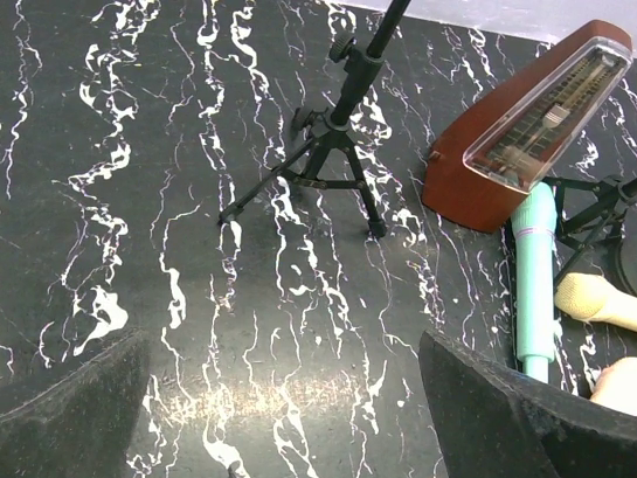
Before the grasp: does the brown metronome fit within a 100 mm grip aperture? (yes/no)
Yes
need distance the white microphone seen at 586,297 to the teal-green microphone seen at 534,219
Give it in mm. Leave out the unit.
94
How far does the teal-green microphone seen at 534,219 lie from the point of view of this shot in mm? Leave out the unit.
481
